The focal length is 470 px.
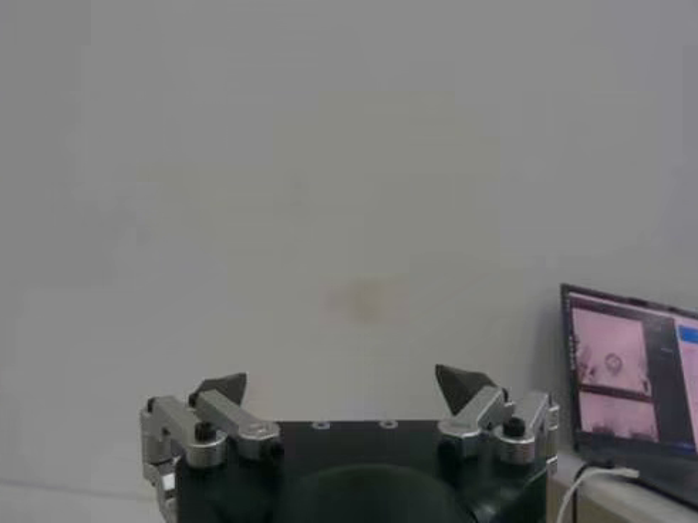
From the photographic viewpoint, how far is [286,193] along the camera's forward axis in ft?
2.324

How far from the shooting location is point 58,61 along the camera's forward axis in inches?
25.87

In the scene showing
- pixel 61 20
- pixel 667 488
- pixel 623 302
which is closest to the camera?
pixel 667 488

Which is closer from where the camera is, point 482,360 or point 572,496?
point 572,496

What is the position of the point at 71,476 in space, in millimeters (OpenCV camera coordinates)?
(-379, 295, 609)

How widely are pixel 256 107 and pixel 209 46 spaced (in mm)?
114

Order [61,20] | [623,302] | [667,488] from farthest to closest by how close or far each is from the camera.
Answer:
[623,302] > [61,20] > [667,488]

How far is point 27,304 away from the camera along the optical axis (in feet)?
2.033

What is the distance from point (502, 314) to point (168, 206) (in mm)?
556

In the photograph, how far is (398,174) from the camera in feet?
2.454

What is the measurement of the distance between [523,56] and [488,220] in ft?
0.930

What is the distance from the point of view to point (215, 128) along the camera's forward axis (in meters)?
0.690

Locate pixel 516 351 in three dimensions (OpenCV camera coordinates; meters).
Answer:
(0.278, 0.150, 0.792)

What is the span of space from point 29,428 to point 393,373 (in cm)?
52.6

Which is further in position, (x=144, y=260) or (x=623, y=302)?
(x=623, y=302)

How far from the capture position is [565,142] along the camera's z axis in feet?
2.677

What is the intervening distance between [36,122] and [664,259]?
3.457 ft

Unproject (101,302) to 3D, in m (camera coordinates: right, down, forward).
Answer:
(-0.353, 0.058, 0.645)

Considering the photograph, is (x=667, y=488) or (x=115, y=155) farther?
(x=115, y=155)

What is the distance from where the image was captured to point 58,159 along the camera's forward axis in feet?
2.127

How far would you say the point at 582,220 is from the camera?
82.2 centimetres

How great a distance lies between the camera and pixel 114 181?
0.664 metres

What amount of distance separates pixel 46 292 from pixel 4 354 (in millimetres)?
99
